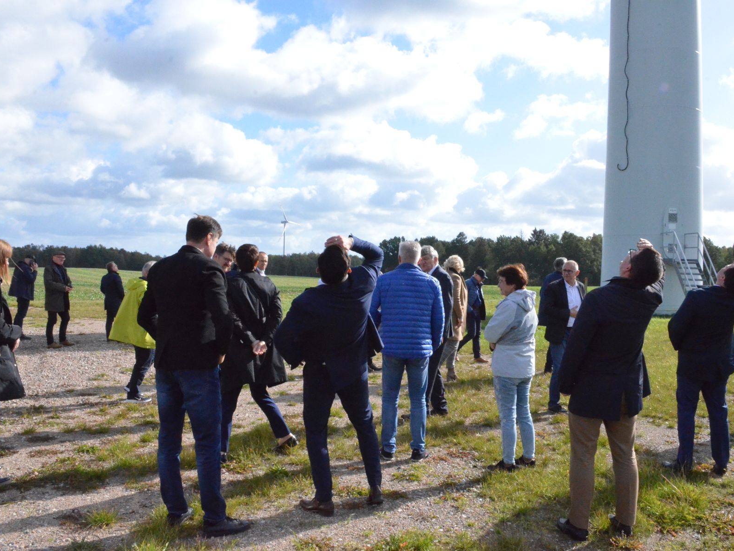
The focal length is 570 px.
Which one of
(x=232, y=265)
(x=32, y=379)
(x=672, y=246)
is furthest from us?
(x=672, y=246)

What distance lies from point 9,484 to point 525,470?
4712mm

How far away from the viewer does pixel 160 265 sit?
410 cm

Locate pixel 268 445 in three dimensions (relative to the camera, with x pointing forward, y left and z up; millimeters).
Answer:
(6160, 1060, -1826)

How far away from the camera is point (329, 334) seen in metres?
4.37

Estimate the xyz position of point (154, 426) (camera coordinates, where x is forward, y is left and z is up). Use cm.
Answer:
(710, 262, -186)

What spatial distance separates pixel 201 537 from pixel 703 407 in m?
7.41

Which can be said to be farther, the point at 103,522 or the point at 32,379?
the point at 32,379

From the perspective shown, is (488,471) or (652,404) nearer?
(488,471)

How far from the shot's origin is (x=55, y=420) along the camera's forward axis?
738cm

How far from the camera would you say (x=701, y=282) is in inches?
824

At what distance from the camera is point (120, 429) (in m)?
7.02

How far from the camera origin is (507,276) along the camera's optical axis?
564 centimetres

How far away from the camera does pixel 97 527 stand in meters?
4.32

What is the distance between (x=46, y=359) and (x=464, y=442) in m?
9.23

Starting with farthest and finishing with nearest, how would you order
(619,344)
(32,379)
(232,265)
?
(32,379) → (232,265) → (619,344)

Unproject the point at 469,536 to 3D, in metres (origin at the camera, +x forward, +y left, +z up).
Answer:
(4.25, -0.77, -1.95)

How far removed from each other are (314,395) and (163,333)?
1.21 metres

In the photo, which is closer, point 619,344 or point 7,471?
point 619,344

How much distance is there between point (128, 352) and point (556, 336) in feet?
31.6

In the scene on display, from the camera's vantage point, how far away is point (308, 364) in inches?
175

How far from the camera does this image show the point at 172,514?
4290mm

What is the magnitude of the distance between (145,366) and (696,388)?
275 inches
